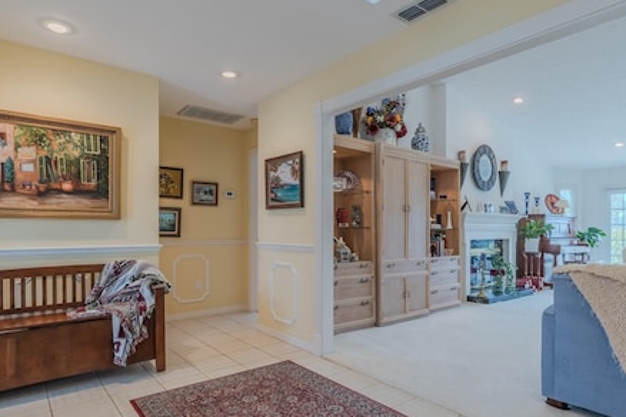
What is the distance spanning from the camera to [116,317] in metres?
2.77

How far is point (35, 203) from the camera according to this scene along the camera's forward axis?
3027 millimetres

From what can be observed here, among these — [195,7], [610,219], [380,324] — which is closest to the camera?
[195,7]

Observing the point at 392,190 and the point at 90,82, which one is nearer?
the point at 90,82

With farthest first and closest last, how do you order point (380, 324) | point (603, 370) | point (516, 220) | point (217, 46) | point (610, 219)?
point (610, 219), point (516, 220), point (380, 324), point (217, 46), point (603, 370)

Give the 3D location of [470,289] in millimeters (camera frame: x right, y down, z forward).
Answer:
(2477, 1274, 5971)

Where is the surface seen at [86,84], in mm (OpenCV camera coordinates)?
(-1896, -1030, 3306)

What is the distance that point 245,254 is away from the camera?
532 centimetres

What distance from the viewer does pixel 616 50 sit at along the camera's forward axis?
13.9 feet

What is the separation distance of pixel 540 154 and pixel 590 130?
4.52 feet

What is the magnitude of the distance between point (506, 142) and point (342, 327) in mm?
5066

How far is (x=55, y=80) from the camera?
3179 mm

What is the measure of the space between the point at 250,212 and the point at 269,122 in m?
1.56

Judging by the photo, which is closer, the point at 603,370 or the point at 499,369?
the point at 603,370

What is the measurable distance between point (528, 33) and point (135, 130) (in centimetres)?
311

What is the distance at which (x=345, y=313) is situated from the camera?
4128 millimetres

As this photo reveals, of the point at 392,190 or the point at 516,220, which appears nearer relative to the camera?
the point at 392,190

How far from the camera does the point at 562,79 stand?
508cm

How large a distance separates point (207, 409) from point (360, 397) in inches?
38.1

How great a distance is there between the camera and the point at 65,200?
10.3 feet

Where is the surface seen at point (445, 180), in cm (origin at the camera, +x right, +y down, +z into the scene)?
(199, -41, 580)

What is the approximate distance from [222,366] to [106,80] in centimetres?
262

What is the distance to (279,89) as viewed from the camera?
3.97m
